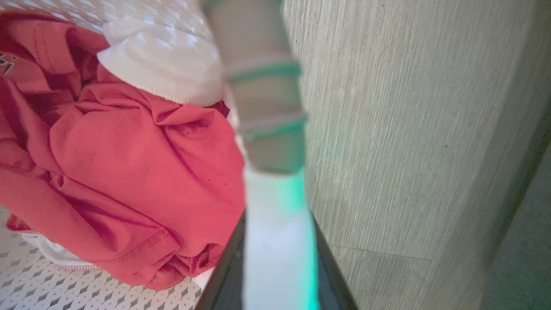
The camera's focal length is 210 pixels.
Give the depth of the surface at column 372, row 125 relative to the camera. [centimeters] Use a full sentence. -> The distance between the lens and the surface at column 372, row 125 is 22.5 centimeters.
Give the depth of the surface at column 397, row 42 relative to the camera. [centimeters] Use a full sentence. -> The distance between the lens and the surface at column 397, row 42 is 20.0 centimeters.
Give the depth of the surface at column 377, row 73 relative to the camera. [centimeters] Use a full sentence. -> The distance between the lens and the surface at column 377, row 73 is 21.0 centimeters.
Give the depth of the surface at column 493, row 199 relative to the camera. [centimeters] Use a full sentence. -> The distance between the lens and the surface at column 493, row 199 is 22.9 centimeters.
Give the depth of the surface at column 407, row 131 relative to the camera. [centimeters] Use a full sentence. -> The distance between the lens and the surface at column 407, row 131 is 22.2 centimeters.
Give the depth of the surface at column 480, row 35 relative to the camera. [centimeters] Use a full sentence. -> The distance between the lens and the surface at column 480, row 35 is 18.7 centimeters.
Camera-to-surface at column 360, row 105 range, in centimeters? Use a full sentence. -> The photo places the surface at column 360, row 105 at a depth of 22.1 centimeters.
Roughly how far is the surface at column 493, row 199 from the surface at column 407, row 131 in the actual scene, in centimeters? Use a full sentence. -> A string stretched from the surface at column 493, row 199 to the surface at column 407, row 131 would measure 12.9 centimeters.
